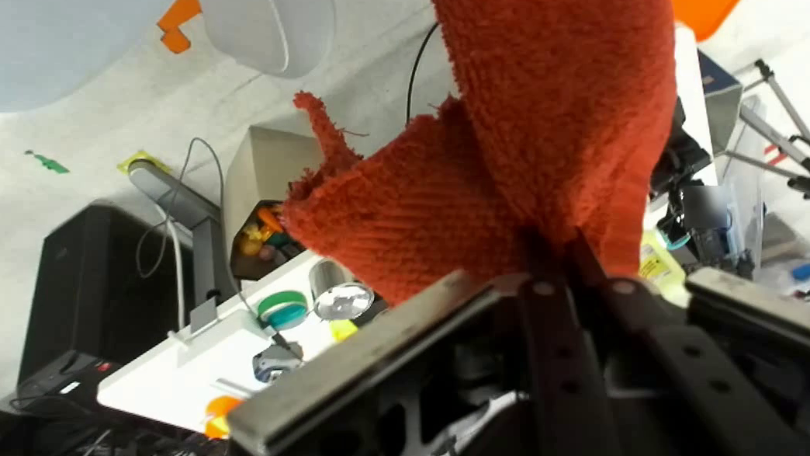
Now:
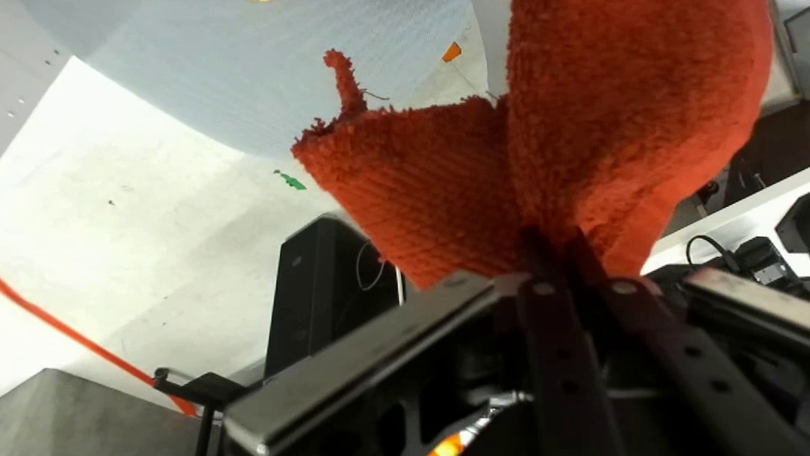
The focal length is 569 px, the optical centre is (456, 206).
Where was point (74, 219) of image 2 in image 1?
out of view
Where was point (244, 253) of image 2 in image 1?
out of view
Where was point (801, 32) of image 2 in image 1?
hidden
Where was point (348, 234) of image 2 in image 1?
[127, 222]
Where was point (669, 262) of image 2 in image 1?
hidden
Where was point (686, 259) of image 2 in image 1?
hidden
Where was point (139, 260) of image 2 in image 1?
out of view
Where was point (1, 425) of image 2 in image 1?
out of view
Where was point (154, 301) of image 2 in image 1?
out of view
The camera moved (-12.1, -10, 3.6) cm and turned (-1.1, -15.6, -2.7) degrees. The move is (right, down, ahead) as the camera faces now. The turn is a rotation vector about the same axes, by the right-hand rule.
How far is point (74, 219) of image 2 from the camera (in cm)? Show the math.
In image 1: out of view, so can't triangulate
Depth ≈ 156.3 cm
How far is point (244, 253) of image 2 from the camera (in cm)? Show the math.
In image 1: out of view, so can't triangulate
Depth ≈ 172.1 cm
